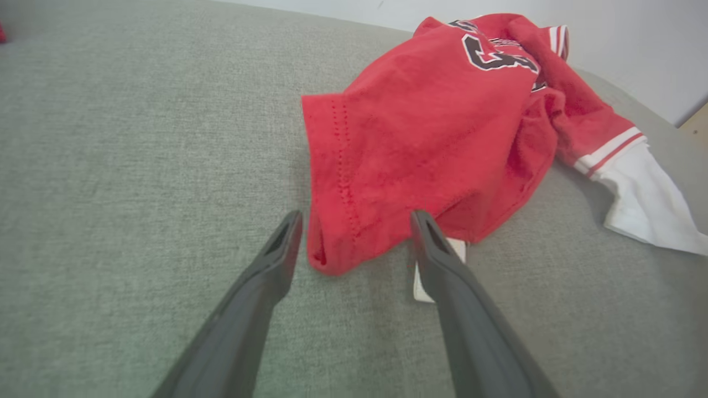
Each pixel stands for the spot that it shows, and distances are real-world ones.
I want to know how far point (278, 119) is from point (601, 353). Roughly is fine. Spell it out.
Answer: two hundred twenty-nine millimetres
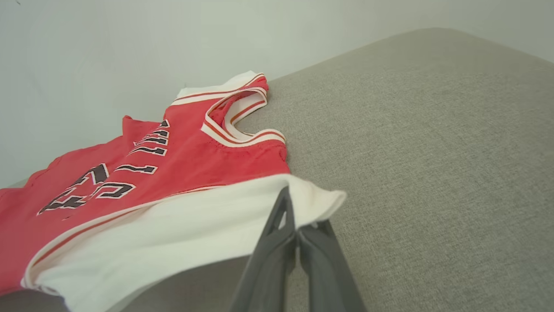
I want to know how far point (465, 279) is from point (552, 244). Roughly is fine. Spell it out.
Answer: fifty millimetres
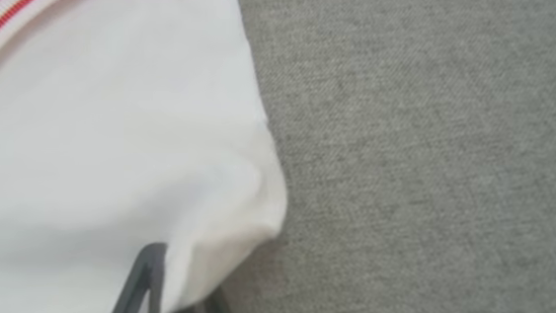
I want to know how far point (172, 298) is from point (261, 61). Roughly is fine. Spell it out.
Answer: seventy-six millimetres
